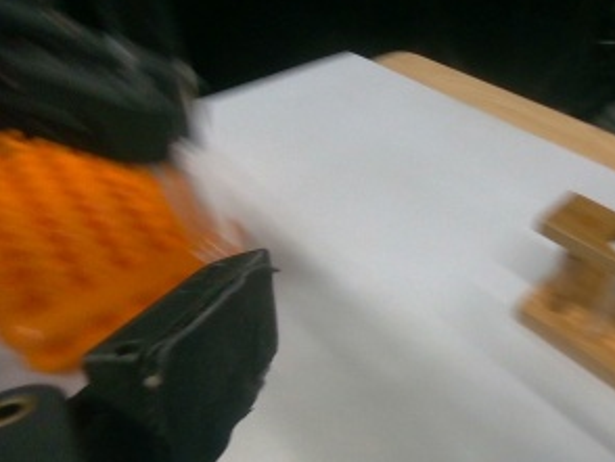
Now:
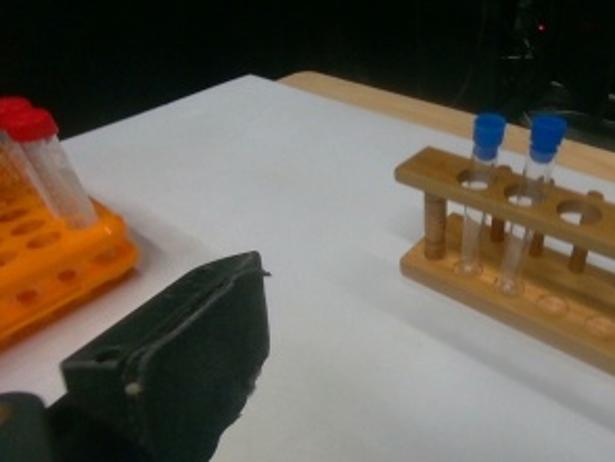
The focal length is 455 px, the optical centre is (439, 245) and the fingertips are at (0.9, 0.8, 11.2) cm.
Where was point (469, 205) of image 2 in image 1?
out of view
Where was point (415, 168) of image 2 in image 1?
[561, 221]
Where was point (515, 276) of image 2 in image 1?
out of view
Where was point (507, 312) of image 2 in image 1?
out of view
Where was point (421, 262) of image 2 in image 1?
[540, 312]
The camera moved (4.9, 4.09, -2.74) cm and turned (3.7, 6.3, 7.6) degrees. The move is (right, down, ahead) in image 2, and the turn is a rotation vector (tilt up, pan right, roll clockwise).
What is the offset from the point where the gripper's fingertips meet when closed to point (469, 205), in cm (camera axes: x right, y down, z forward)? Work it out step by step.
Same point in image 1: out of view, so can't triangulate
Depth by eye ≈ 24.7 cm
Right of the camera = (x - centre x) * depth / focal length = (469 - 439) * 24.7 / 455 = 1.6 cm
Down from the camera = (y - centre y) * depth / focal length = (205 - 245) * 24.7 / 455 = -2.2 cm
Offset = (right, down, depth) - fingertips = (1.6, -2.2, 24.7) - (0.9, 0.8, 11.2) = (0.7, -3.0, 13.5) cm
Would closing now pinch that exact spot? no
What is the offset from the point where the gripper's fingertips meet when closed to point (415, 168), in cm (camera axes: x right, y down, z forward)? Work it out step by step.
Same point in image 1: (561, 221)
Lens distortion: small
Without the rotation = (561, 221) rotated by (-3.7, -6.3, -7.6) degrees = (506, 238)
Shift in x = 506 - 415 = 91 px
Pixels from centre = 506 - 439 = 67 px
Depth = (focal length * move right - pixels from centre * move ahead) / shift = (455 * 4.9 - 67 * (-2.74)) / 91 = (2229.5 - (-183.58)) / 91 = 2413.08 / 91 = 26.5 cm
Right of the camera = (x - centre x) * depth / focal length = (415 - 439) * 26.5 / 455 = -1.4 cm
Down from the camera = (y - centre y) * depth / focal length = (168 - 245) * 26.5 / 455 = -4.5 cm
Offset = (right, down, depth) - fingertips = (-1.4, -4.5, 26.5) - (0.9, 0.8, 11.2) = (-2.3, -5.3, 15.3) cm
Would closing now pinch that exact spot? no
